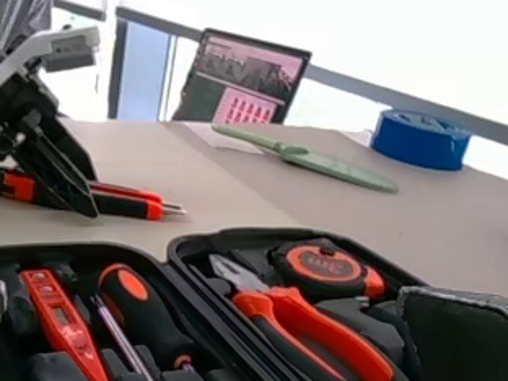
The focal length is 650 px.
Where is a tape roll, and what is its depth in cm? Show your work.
Location: (409, 137)
Edges: (377, 128), (465, 152)
Size in the image = √((465 − 377)² + (152 − 128)²) = 91 px
Actual size ≈ 11.1 cm
Distance = focal length × actual size / size in the image = 650 × 11.1 / 91 = 79.3 cm
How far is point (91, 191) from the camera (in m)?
0.48
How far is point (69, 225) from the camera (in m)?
0.46
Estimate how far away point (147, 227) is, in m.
0.49
